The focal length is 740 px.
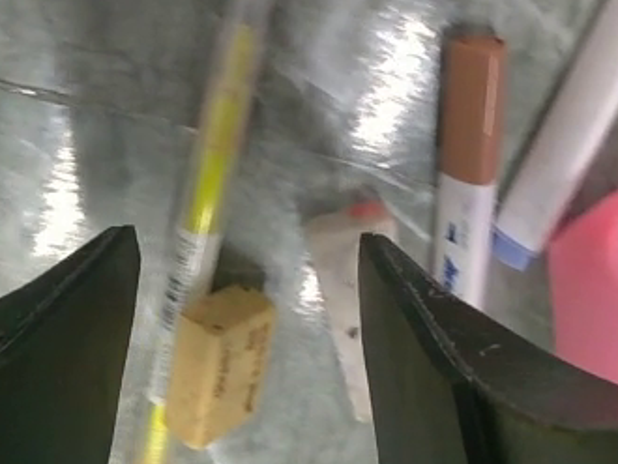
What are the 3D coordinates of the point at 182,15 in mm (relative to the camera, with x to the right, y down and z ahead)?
(-26, -44, 146)

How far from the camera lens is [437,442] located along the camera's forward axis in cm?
8.3

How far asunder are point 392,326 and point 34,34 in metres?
0.09

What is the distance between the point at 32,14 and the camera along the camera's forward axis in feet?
0.47

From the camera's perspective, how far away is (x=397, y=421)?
0.354 ft

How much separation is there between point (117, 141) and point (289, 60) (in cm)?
4.1

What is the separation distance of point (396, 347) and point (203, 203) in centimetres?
6.6

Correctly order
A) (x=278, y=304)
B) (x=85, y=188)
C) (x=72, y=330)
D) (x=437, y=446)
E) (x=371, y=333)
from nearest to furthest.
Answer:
(x=437, y=446) < (x=72, y=330) < (x=371, y=333) < (x=85, y=188) < (x=278, y=304)

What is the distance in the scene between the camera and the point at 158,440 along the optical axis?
0.626 feet

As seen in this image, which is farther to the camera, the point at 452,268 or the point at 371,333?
the point at 452,268

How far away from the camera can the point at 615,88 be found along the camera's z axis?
0.15 meters

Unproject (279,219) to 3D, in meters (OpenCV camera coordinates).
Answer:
(-0.007, -0.003, 0.171)

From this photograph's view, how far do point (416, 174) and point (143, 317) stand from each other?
0.07m

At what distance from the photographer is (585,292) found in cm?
15.7

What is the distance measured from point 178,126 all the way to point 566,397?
4.23 inches

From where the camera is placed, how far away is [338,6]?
0.489 feet

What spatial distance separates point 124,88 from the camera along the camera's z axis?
15.2 centimetres

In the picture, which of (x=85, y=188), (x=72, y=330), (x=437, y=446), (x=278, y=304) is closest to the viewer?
(x=437, y=446)

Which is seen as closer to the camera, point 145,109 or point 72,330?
point 72,330

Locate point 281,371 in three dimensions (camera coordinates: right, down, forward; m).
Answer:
(-0.007, 0.035, 0.192)

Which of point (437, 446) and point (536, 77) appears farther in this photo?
point (536, 77)

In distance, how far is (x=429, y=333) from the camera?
9.4 cm

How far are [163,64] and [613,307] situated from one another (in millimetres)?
105
